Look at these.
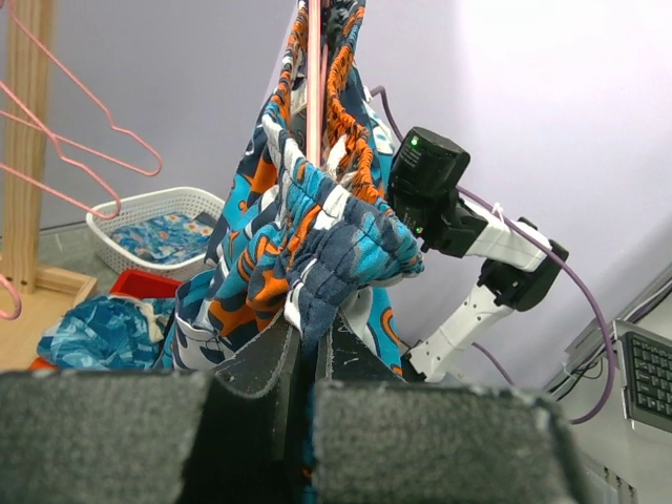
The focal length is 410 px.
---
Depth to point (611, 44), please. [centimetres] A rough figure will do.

73 centimetres.

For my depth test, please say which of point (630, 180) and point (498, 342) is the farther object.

Point (498, 342).

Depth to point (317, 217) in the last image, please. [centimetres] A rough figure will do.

11 centimetres.

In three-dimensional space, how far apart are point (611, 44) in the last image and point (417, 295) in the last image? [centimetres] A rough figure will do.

65 centimetres.

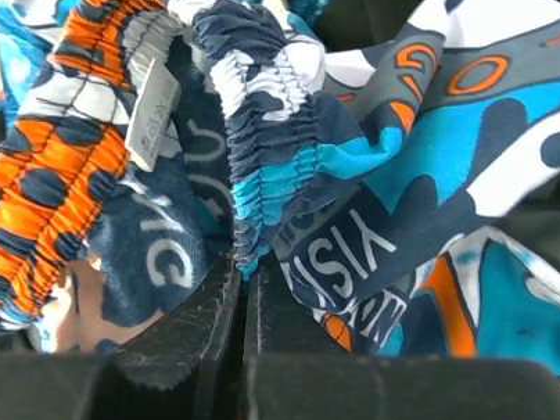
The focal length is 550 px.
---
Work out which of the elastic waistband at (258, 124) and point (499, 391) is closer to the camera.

Point (499, 391).

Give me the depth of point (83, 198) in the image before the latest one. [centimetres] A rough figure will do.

91 centimetres.

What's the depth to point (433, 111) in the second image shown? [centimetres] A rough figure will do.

16 centimetres.

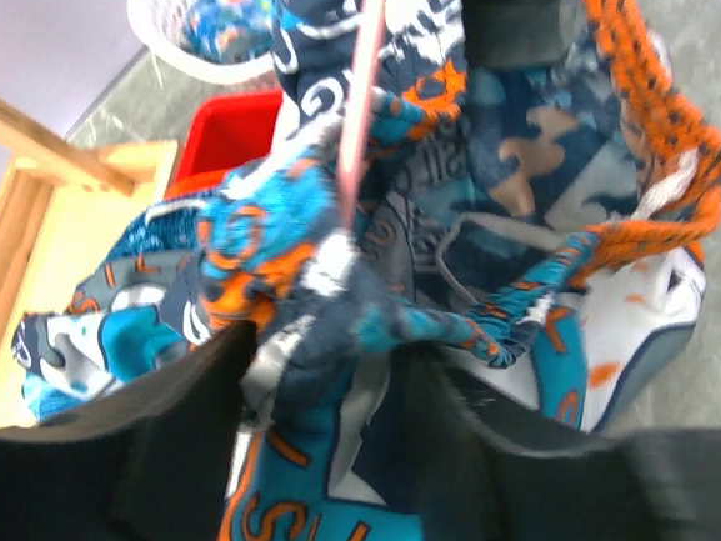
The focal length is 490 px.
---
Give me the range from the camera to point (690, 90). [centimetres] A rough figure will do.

34 centimetres.

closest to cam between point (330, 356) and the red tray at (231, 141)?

Point (330, 356).

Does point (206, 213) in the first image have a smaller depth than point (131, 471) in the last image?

No.

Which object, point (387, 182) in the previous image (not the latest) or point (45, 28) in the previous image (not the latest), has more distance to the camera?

Point (45, 28) in the previous image (not the latest).

